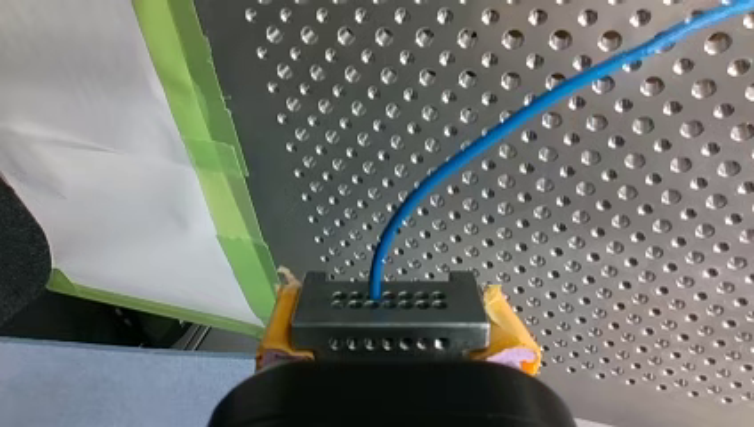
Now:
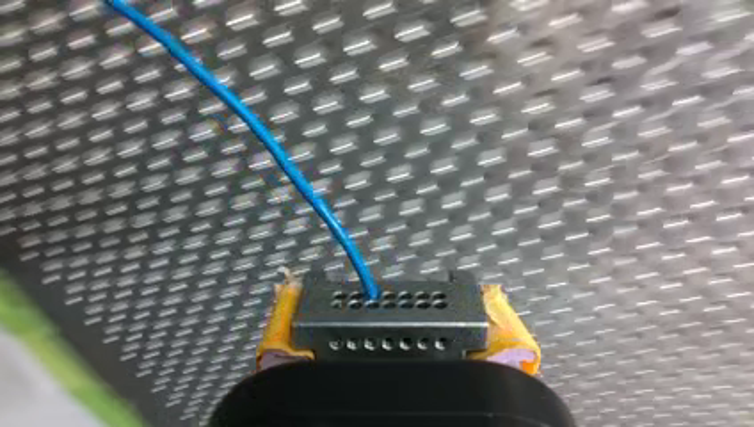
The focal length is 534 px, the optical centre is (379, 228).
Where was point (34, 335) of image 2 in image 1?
[215, 174]
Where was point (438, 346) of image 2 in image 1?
moved
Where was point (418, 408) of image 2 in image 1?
on the gripper
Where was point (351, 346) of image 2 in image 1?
moved
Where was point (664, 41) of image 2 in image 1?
out of view
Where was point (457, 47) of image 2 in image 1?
out of view
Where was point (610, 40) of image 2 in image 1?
out of view
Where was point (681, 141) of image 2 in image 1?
out of view
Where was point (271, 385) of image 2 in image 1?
on the gripper
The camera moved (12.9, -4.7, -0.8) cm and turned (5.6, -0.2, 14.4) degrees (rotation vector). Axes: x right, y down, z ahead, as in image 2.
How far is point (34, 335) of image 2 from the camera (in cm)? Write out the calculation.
Same point in image 1: (215, 174)
Lens distortion: small
With the camera's turn undone = (215, 174) rotated by (-5.6, 0.2, -14.4) degrees = (215, 268)
Shift in x = 215 − 34 = 181 px
Pixels from centre = 215 − 379 = -164 px
Depth = (focal length × move right − pixels from centre × move ahead) / shift = (534 × 12.9 − (-164) × (-0.8)) / 181 = (6888.6 − 131.2) / 181 = 6757.4 / 181 = 37.3 cm
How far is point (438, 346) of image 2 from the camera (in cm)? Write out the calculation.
Same point in image 1: it moved, so can't triangulate
Depth by eye ≈ 11.1 cm
